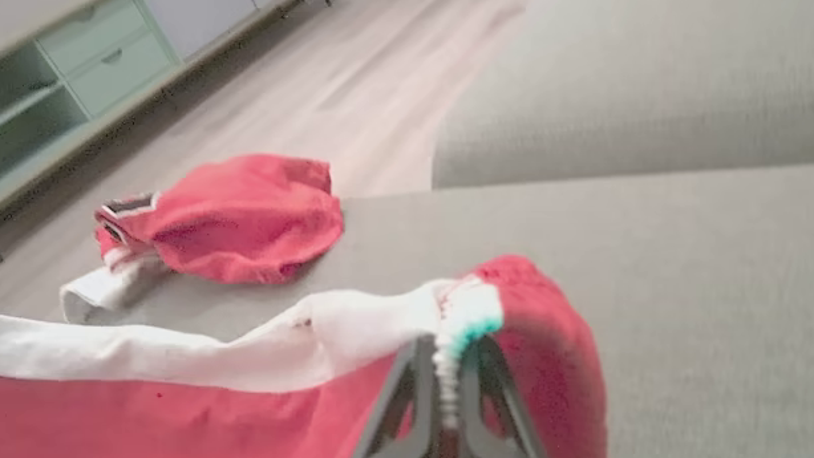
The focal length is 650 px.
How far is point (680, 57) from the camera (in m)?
0.571
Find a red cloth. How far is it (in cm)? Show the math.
Pixel: (243, 221)
Opposite edges: (96, 219), (341, 219)
Apparent span = 341 − 96 = 245 px
Actual span ≈ 18.0 cm
Distance = focal length × actual span ÷ apparent span = 650 × 18.0 ÷ 245 = 47.8 cm
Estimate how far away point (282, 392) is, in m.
0.212
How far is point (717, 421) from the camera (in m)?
0.252
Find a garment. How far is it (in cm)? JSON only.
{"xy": [149, 442], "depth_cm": 22.9}
